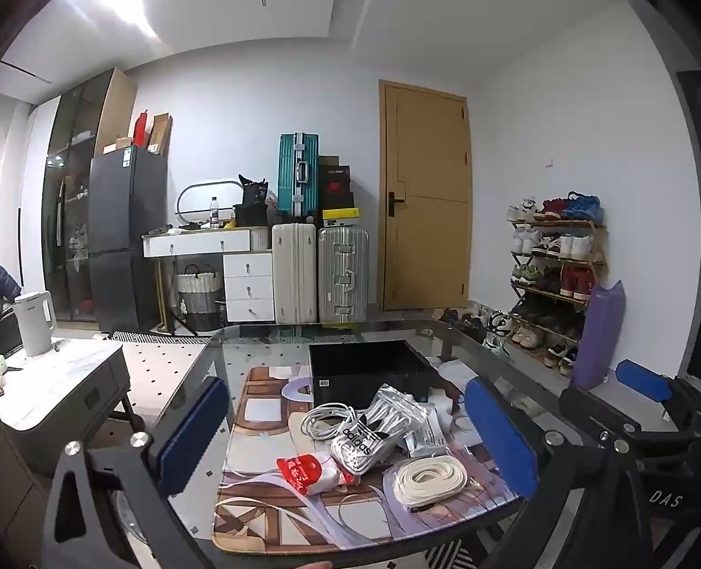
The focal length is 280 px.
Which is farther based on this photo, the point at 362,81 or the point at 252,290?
the point at 362,81

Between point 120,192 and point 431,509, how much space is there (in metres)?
2.35

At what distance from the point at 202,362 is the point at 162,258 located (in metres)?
1.78

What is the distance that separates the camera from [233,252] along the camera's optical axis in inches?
70.14

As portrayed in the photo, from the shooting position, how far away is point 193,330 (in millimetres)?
1877

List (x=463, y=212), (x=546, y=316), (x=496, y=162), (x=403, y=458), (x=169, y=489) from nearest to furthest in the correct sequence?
(x=169, y=489) → (x=403, y=458) → (x=546, y=316) → (x=496, y=162) → (x=463, y=212)

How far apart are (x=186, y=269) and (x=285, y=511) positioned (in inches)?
93.31

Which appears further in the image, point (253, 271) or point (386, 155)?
point (386, 155)

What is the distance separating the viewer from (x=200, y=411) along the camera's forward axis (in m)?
0.08

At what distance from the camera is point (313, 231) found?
6.042ft

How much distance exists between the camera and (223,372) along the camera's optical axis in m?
0.53

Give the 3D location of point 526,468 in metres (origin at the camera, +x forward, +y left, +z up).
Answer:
(0.055, -0.050, -0.051)

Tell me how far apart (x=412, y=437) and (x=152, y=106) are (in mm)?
3157

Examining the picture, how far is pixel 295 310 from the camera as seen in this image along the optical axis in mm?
1912

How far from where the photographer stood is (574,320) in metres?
1.25

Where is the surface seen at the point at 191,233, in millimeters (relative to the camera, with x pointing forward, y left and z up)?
(1692, 1089, 363)

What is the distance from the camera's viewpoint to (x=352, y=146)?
2235 mm

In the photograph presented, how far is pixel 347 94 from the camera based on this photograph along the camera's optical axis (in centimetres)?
213.4

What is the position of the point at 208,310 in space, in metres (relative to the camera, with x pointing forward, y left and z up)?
(1.869, 1.032, -0.179)

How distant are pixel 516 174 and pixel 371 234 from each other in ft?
4.47

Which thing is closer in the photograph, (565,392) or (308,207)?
(565,392)

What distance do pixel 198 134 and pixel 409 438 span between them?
105.17 inches

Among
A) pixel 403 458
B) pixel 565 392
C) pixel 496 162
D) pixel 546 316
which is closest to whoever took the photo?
pixel 565 392
